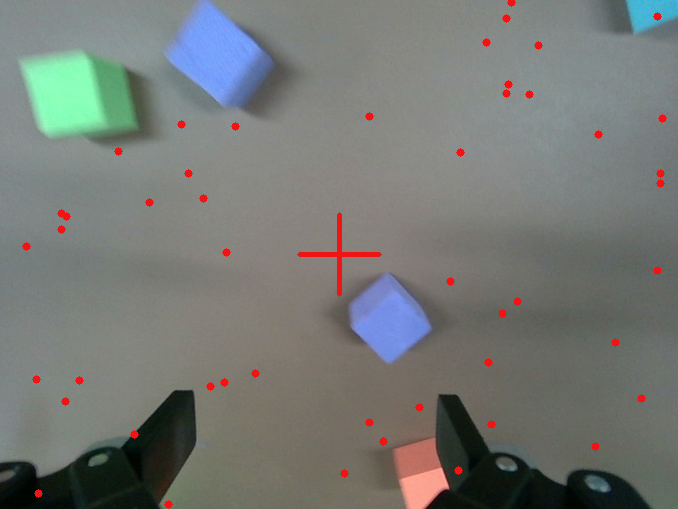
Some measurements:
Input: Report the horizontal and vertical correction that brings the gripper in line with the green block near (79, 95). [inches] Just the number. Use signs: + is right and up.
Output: [-8.6, +7.4]
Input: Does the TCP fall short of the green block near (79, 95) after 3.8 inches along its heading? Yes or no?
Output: yes
